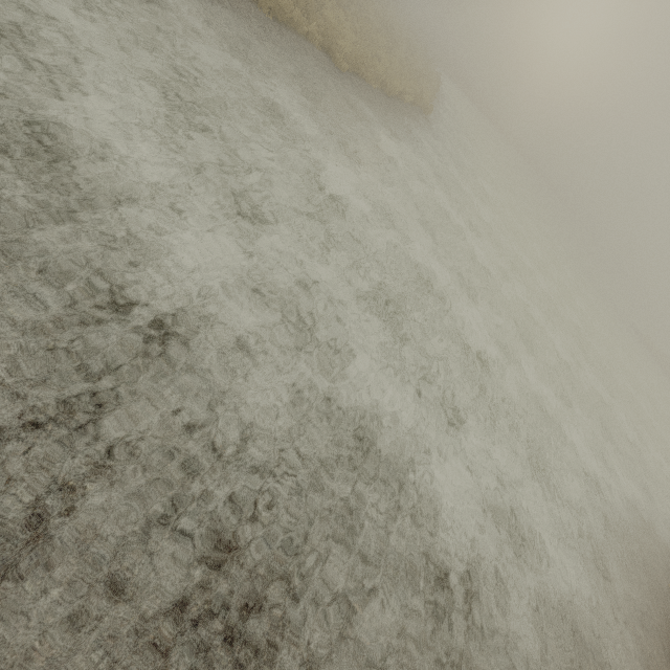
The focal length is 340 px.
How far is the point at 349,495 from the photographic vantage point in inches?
162

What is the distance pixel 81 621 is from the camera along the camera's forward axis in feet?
7.55

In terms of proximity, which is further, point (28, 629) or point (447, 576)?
point (447, 576)

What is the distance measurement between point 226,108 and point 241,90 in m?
1.03

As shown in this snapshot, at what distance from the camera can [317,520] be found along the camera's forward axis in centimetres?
371

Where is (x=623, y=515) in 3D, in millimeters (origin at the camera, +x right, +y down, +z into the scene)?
(8085, 5062, 9391)

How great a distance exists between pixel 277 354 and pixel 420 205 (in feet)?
28.2

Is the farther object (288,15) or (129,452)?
(288,15)

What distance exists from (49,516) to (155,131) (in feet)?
16.5

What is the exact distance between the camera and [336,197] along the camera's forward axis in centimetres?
752

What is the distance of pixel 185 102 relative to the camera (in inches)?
224

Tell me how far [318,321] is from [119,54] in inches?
203

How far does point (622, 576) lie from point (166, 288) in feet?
36.2

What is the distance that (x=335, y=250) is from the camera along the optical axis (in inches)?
256

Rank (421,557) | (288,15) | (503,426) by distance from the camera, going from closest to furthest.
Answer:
(421,557), (503,426), (288,15)

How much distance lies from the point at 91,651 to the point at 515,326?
1240 centimetres

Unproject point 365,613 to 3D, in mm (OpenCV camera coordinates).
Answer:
(327, 2957, 3551)

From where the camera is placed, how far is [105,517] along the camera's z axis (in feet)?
8.61

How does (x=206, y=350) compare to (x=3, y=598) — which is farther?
(x=206, y=350)

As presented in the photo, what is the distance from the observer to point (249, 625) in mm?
2879

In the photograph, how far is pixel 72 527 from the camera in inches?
98.0

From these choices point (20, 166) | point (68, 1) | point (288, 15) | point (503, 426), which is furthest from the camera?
point (288, 15)

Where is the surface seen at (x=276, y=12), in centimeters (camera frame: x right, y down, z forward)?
(-178, -990, 1027)
